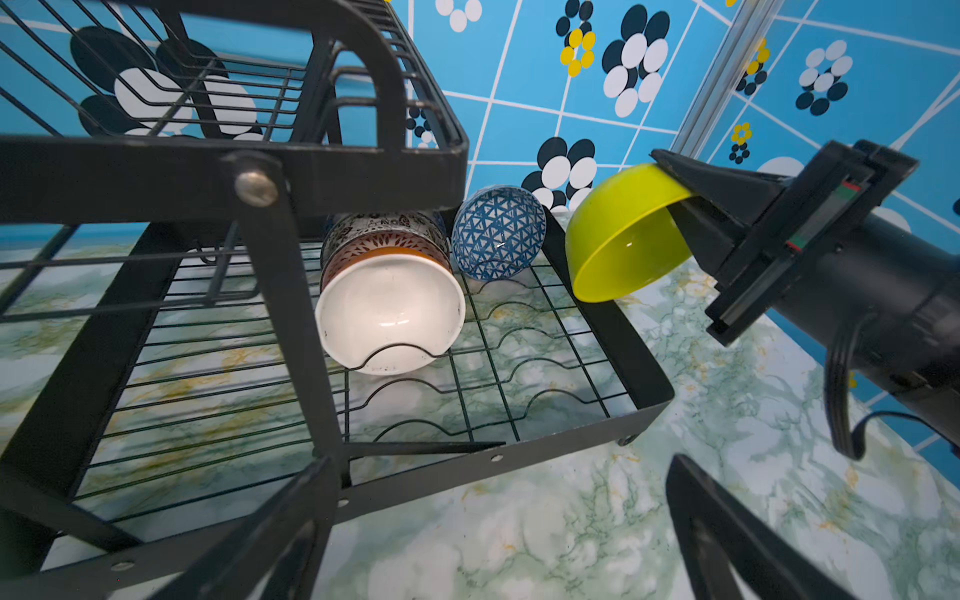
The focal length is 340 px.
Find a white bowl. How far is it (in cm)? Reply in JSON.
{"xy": [391, 298], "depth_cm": 31.4}
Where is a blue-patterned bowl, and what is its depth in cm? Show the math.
Location: (498, 236)
Edge pixels: (493, 186), (504, 278)
Apparent size = √((504 - 493)² + (278 - 186)²) = 93 px
Actual size ≈ 10.7 cm
Depth = focal length × actual size / apparent size = 340 × 10.7 / 93 = 39.1 cm
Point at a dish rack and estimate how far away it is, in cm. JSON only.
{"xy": [188, 386], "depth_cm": 27.7}
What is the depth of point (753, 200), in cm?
16.1
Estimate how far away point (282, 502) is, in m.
0.074
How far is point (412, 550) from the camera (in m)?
0.231
